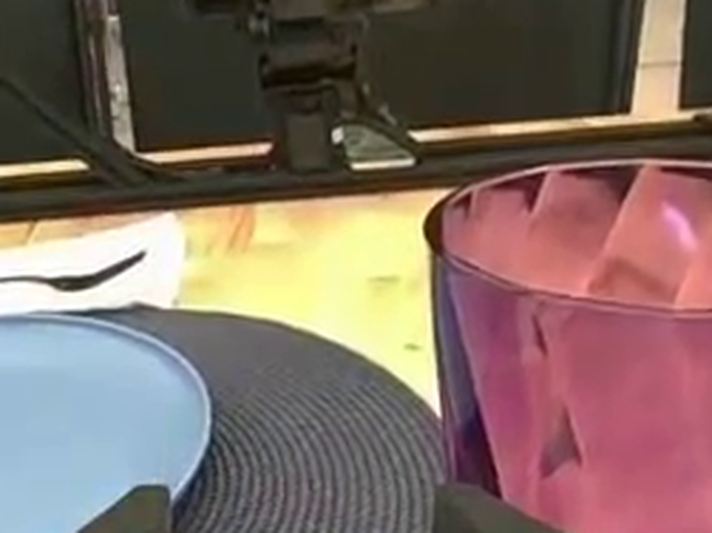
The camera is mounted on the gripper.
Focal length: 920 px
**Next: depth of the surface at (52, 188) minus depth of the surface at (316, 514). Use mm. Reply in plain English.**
Compared with the surface at (316, 514), the surface at (52, 188) is farther from the lens by 396 mm.

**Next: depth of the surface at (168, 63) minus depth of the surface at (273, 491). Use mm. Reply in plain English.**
Compared with the surface at (273, 491), the surface at (168, 63) is farther from the lens by 1120 mm.

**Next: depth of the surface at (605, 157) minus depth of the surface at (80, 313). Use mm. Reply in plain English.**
Compared with the surface at (80, 313), the surface at (605, 157) is farther from the lens by 225 mm.

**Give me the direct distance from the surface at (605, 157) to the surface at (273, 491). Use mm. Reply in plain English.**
The surface at (273, 491) lies at a distance from the surface at (605, 157) of about 489 mm.

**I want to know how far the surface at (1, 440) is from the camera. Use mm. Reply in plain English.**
The surface at (1, 440) sits 408 mm from the camera.

